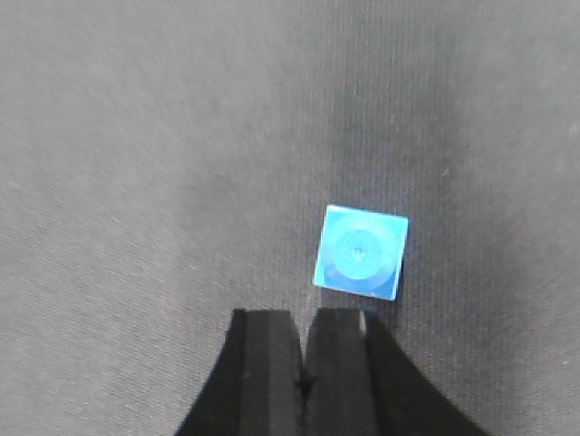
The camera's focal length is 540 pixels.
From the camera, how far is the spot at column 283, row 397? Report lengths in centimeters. 9
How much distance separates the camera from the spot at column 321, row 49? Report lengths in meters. 0.24
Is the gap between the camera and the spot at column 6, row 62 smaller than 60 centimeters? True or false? true
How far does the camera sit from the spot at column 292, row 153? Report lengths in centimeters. 24
